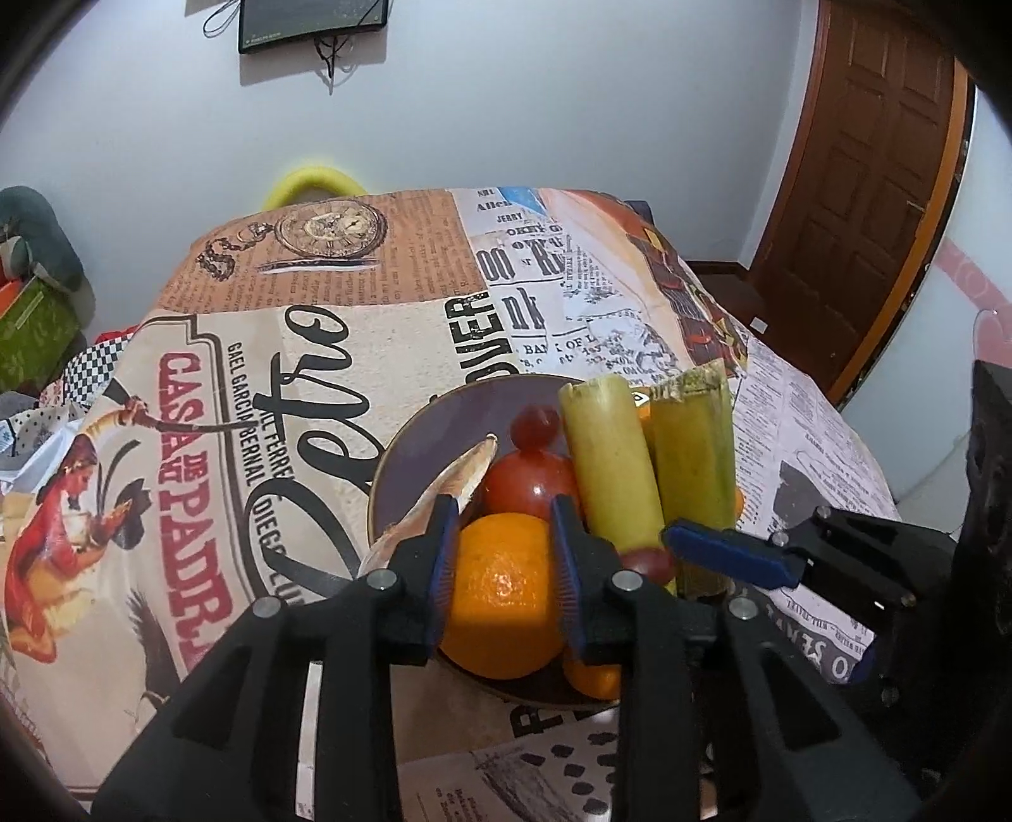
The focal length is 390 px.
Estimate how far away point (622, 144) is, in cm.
115.1
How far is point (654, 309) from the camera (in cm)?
33.4
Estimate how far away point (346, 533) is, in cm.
17.6
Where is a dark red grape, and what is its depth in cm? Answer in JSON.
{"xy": [536, 426], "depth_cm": 17.2}
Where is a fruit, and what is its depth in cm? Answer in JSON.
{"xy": [500, 631], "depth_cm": 10.8}
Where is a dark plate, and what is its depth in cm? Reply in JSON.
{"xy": [458, 418], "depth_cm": 21.8}
